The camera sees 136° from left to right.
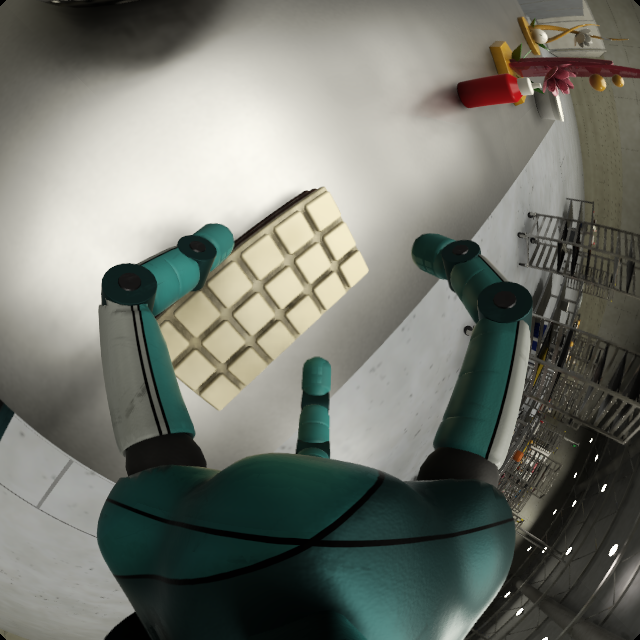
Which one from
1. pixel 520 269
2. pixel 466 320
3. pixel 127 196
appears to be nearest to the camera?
pixel 127 196

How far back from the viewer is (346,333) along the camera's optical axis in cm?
24.7

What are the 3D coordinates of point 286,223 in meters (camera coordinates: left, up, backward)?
(0.020, 0.057, -0.151)

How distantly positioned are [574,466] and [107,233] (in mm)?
36203

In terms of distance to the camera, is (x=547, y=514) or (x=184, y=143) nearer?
(x=184, y=143)

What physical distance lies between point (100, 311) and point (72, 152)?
0.134 meters

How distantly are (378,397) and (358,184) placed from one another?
1.729 m

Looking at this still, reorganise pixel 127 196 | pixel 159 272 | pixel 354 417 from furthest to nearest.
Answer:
1. pixel 354 417
2. pixel 127 196
3. pixel 159 272

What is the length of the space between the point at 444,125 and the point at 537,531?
3405.0cm

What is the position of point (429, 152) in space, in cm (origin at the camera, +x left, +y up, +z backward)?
(-12.0, 18.4, -24.1)

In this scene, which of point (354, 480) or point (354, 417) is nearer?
point (354, 480)

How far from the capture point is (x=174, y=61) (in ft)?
0.329

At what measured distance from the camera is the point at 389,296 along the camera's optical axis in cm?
26.5

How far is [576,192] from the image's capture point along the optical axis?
6101 mm

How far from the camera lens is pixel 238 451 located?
220 millimetres

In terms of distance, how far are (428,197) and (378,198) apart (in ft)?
0.257

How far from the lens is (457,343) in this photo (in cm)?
221.8

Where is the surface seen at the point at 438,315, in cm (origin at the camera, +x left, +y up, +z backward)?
(-88.7, 3.4, -189.2)

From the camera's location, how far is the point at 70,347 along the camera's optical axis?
12.3 cm

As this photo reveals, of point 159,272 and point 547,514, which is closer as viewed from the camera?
point 159,272

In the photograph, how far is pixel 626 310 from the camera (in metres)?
9.853

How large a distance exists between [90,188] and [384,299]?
0.261 metres

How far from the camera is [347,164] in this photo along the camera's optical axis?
0.642 ft
